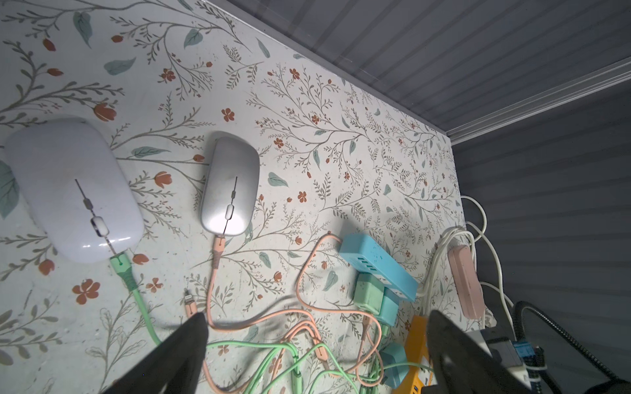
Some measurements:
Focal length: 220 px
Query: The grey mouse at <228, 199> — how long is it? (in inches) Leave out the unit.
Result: 4.1
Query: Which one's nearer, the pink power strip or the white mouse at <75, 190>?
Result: white mouse
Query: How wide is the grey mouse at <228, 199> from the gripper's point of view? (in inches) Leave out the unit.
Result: 2.1
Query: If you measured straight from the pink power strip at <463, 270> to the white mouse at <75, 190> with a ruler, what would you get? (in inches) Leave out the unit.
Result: 27.2
